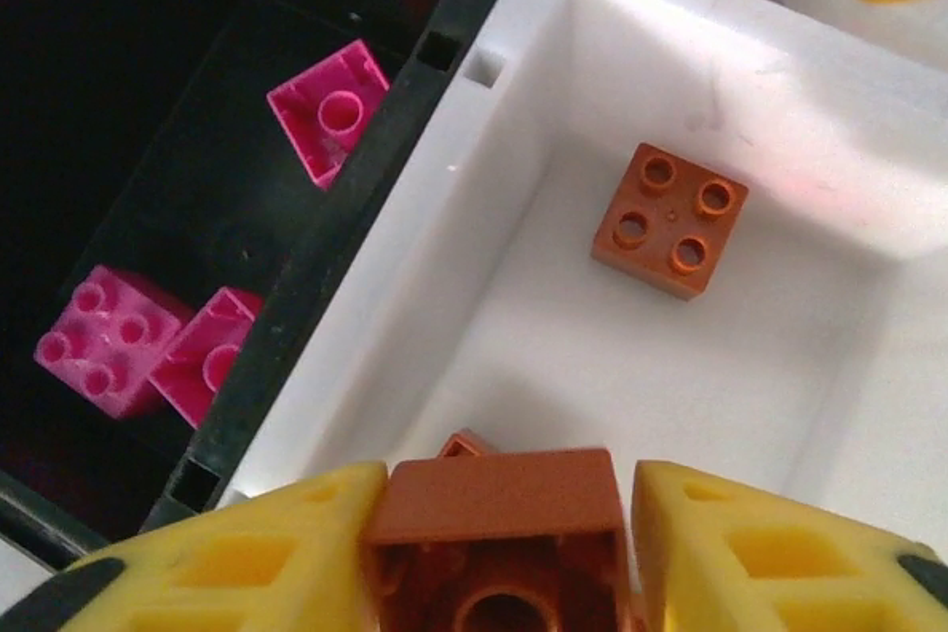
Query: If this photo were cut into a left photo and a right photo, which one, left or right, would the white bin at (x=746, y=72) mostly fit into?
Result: Right.
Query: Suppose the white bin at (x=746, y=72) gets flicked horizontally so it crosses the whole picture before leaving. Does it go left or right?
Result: Left.
